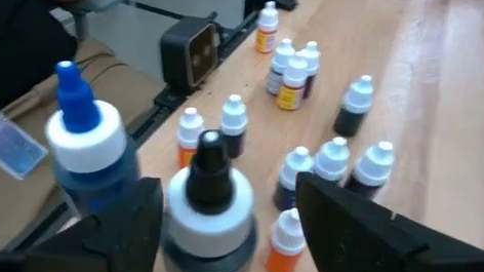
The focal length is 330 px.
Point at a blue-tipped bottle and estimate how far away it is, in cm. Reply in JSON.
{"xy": [90, 143], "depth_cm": 12.0}
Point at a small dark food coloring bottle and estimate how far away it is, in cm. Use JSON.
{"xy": [357, 101], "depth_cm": 23.1}
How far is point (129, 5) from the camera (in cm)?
233.7
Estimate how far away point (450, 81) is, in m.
0.300
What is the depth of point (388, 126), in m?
0.259
